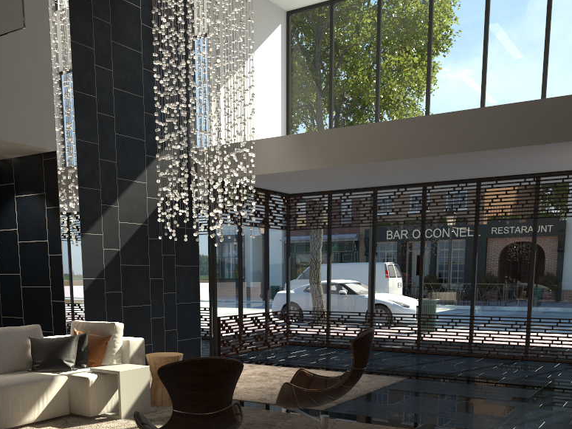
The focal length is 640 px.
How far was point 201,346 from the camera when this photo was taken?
988cm

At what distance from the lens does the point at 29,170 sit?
26.6 ft

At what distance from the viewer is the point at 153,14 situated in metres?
9.55

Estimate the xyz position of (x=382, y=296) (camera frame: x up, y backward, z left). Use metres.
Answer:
(-1.40, -11.17, -1.69)

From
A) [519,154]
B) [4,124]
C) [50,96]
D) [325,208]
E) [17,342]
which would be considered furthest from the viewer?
[325,208]

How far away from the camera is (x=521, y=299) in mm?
9988

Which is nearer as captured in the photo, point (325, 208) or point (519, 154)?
point (519, 154)

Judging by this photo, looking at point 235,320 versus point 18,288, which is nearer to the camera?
point 18,288

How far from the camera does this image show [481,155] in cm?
852

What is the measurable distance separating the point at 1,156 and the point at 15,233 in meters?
0.93

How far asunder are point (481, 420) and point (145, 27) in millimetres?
6770

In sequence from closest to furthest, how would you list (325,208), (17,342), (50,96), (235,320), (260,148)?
(17,342)
(50,96)
(260,148)
(235,320)
(325,208)

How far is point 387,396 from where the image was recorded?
22.4 ft

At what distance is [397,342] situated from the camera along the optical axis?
10.9 meters

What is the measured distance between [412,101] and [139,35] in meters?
4.50

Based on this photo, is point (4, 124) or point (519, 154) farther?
point (519, 154)

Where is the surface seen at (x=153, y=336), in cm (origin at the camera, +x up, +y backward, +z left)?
(-170, -898, 190)

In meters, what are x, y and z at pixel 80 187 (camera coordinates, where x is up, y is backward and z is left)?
(0.32, -8.11, 2.54)

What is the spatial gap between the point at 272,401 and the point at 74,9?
5231 millimetres

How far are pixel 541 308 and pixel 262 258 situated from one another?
4.68 m

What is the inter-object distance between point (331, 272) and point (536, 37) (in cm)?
469

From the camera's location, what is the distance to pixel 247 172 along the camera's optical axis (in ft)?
32.8

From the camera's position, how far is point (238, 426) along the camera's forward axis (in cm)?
352
